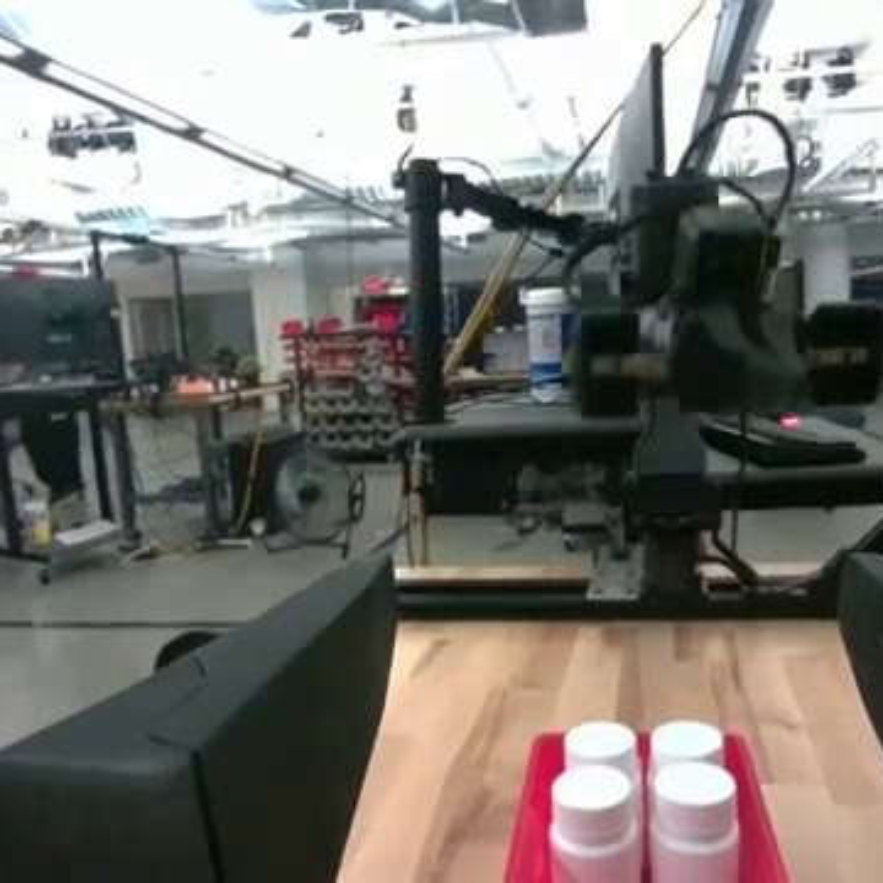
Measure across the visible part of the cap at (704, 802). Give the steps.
Real span ≈ 3.6 cm
Edges: (653, 802), (734, 802)
Span in the image = 734 - 653 = 81 px
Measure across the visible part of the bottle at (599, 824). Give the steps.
Real span ≈ 3.8 cm
Edges: (553, 824), (636, 824)
Span in the image = 636 - 553 = 83 px
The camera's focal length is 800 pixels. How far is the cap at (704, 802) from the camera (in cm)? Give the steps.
Distance from the camera = focal length · real span / span in the image = 800 · 3.6 / 81 = 35.6 cm
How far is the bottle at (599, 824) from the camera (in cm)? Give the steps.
Distance from the camera = focal length · real span / span in the image = 800 · 3.8 / 83 = 36.6 cm
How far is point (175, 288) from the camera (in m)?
4.482
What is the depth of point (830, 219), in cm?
438.0
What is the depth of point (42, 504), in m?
3.666
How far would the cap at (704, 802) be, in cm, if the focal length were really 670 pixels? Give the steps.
Distance from the camera = focal length · real span / span in the image = 670 · 3.6 / 81 = 29.8 cm
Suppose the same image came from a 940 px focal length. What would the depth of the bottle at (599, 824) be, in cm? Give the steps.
Distance from the camera = focal length · real span / span in the image = 940 · 3.8 / 83 = 43.0 cm
